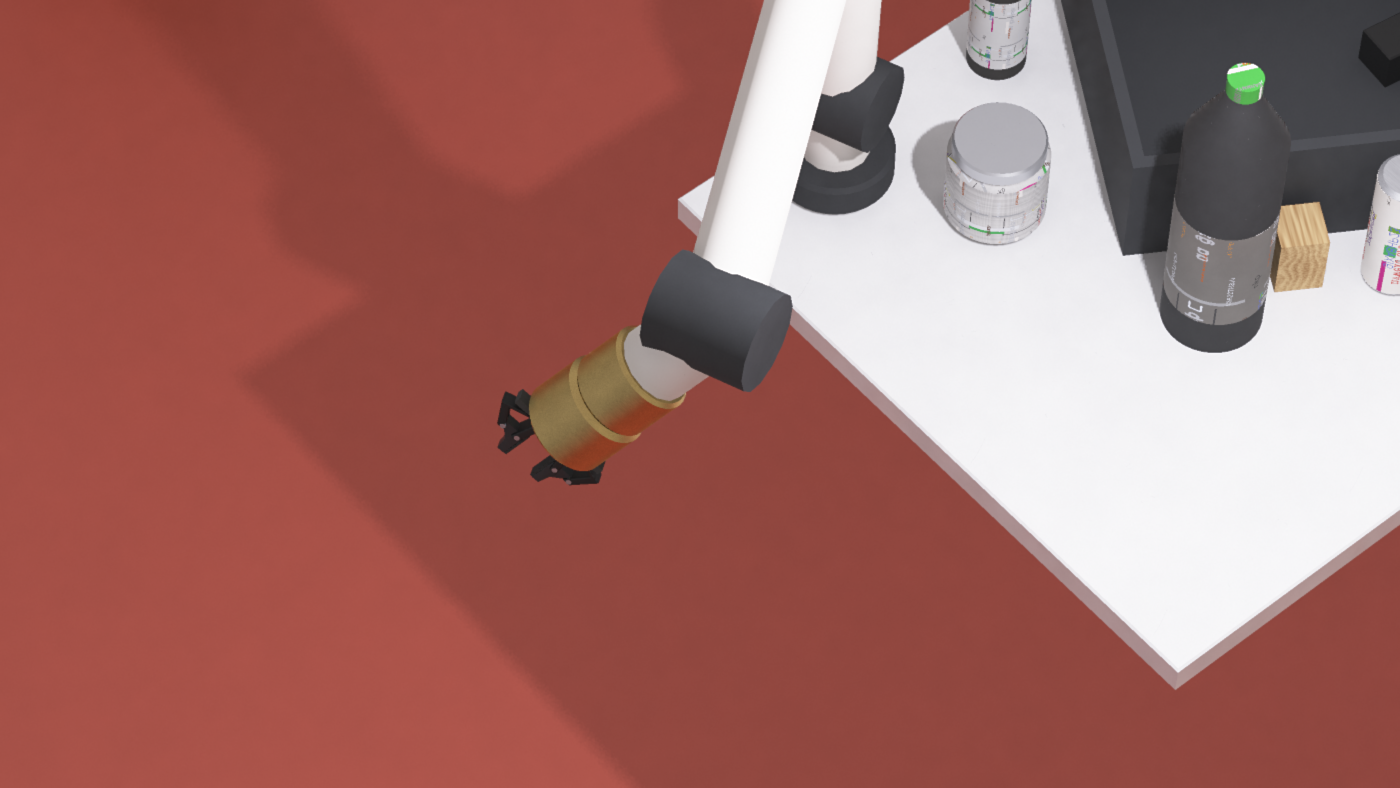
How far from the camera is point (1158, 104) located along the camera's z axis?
14.219 ft

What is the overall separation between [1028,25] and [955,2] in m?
1.20

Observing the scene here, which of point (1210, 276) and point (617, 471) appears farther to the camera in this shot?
point (617, 471)

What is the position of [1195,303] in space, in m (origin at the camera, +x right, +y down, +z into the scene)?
(0.414, -0.076, 4.131)

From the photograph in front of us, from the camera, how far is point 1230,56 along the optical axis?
436.7 centimetres

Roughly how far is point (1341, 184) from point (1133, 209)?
180mm

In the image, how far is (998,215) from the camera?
420.6 centimetres

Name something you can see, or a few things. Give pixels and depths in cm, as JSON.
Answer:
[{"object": "jar", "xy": [997, 173], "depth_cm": 416.9}]

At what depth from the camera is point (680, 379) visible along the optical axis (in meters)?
3.71

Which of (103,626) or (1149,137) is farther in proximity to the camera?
(103,626)

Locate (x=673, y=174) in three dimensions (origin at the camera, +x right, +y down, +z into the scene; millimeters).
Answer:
(-29, -238, 5369)

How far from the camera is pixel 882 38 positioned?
5484 mm

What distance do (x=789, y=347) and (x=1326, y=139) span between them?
1.17 meters

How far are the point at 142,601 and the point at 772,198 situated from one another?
4.887ft

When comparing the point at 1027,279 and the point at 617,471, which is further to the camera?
the point at 617,471

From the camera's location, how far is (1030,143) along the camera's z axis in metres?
4.19

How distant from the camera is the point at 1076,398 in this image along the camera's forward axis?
414.9cm

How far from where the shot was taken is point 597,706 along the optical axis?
4966 millimetres
